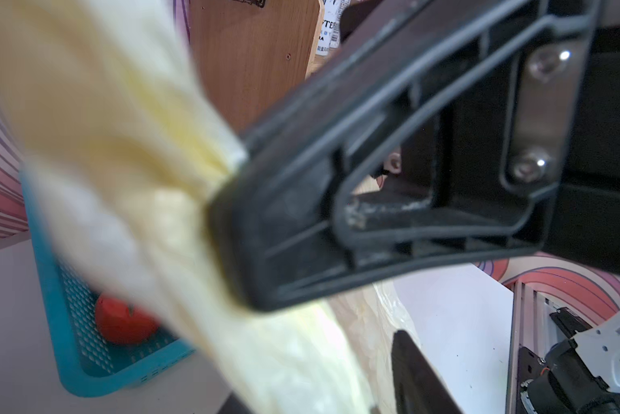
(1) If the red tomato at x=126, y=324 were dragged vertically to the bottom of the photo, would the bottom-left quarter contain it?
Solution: yes
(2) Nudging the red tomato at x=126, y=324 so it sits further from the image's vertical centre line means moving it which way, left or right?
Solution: left
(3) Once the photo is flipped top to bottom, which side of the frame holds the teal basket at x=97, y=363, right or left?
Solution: left
